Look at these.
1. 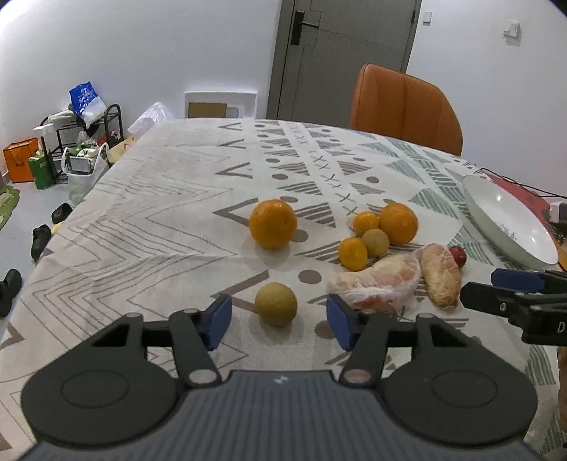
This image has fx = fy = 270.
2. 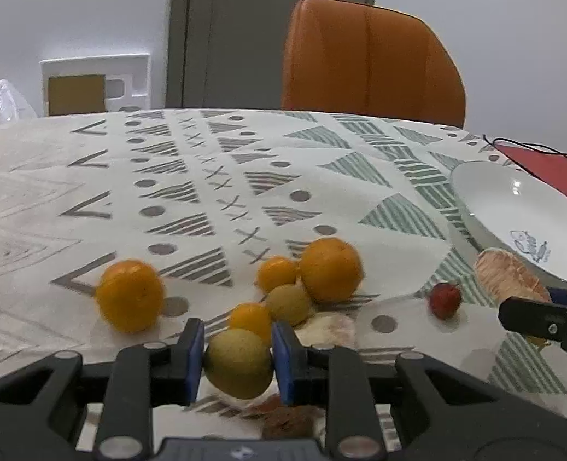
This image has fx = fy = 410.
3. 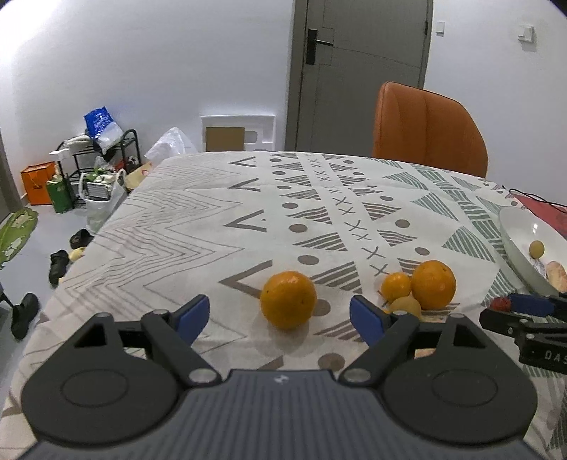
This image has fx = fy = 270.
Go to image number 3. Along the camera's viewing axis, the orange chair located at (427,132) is 700 mm out.
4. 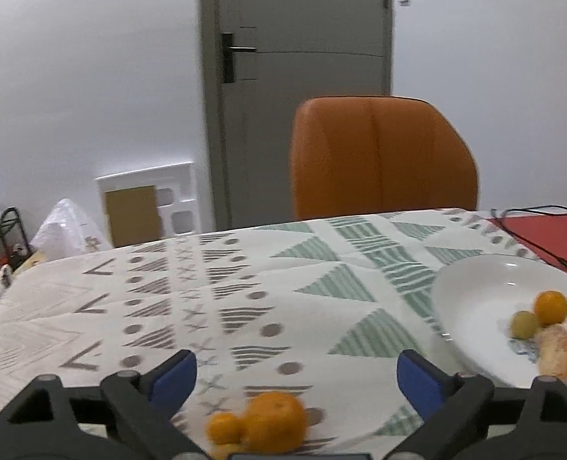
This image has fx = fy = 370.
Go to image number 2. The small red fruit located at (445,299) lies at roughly 258 mm from the camera.
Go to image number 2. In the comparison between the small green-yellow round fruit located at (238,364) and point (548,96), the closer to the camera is the small green-yellow round fruit located at (238,364).
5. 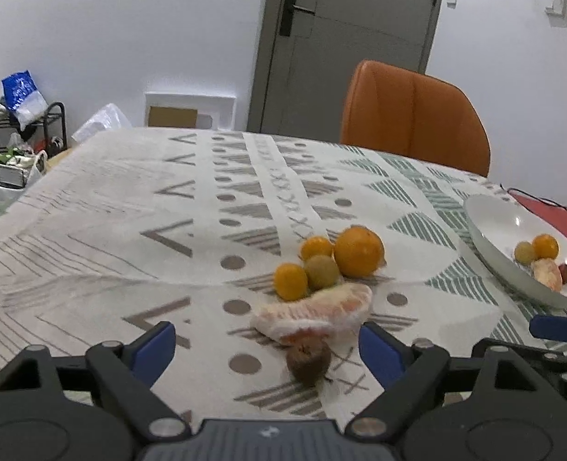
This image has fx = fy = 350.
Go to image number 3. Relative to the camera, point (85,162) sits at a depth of 1511 mm.
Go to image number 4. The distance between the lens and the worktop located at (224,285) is 384 mm.
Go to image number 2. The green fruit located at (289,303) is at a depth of 230 mm.
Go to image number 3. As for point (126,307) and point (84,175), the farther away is point (84,175).
